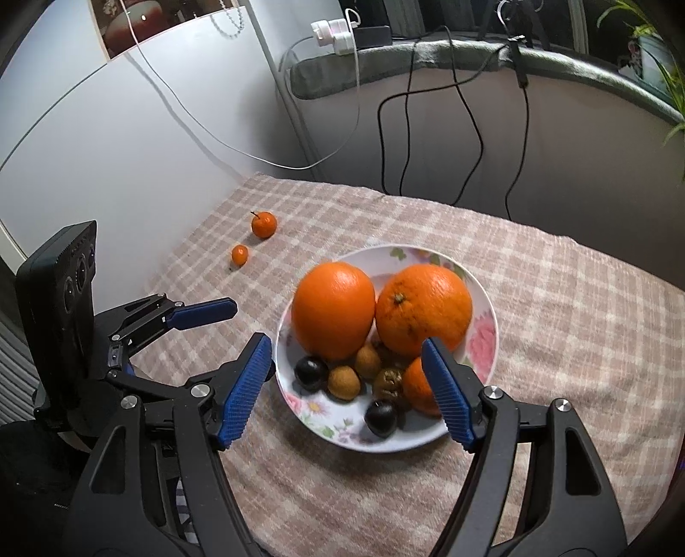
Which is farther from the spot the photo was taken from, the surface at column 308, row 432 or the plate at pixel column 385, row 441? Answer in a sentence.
Between the surface at column 308, row 432 and the plate at pixel column 385, row 441, the one lying at greater depth is the surface at column 308, row 432.
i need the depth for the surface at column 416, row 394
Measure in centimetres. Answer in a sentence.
Measured from the camera, the surface at column 416, row 394 is 14.0 cm away.
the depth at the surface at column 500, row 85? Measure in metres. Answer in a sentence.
The distance between the lens and the surface at column 500, row 85 is 0.241 m.
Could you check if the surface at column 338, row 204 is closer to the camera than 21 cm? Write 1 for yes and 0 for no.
0
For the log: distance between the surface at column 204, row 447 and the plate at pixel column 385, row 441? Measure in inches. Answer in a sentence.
The straight-line distance between the surface at column 204, row 447 and the plate at pixel column 385, row 441 is 5.1 in.
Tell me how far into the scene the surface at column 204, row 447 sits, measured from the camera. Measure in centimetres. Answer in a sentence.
The surface at column 204, row 447 has a depth from the camera of 4.8 cm.
